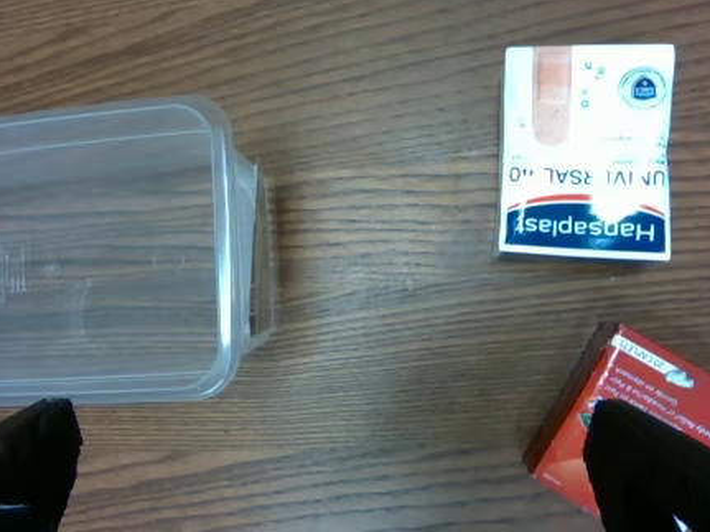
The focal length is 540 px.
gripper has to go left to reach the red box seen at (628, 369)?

Nope.

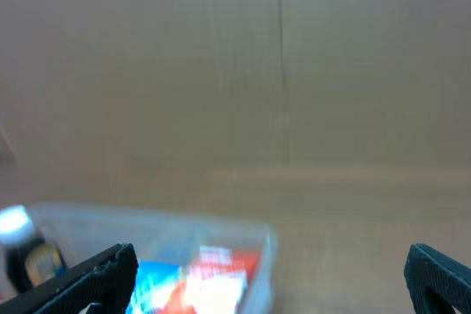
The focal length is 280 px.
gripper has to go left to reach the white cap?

Yep.

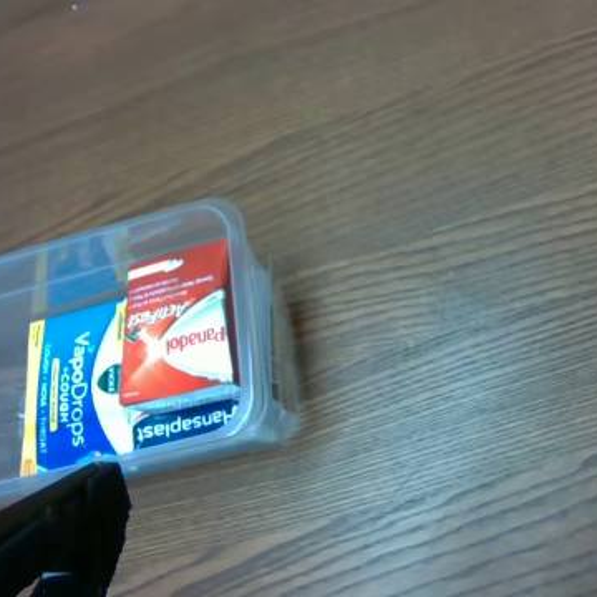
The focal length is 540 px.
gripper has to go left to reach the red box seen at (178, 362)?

Yep.

